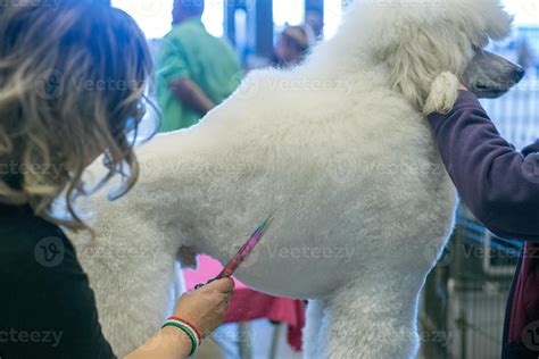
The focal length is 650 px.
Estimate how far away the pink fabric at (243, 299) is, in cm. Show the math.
Edge pixels: (182, 271), (303, 328)
Real size ≈ 40.8 cm
Apparent size = √((303 − 182)² + (328 − 271)²) = 134 px
Distance from the camera = focal length × real size ÷ apparent size = 650 × 40.8 ÷ 134 = 197.9 cm
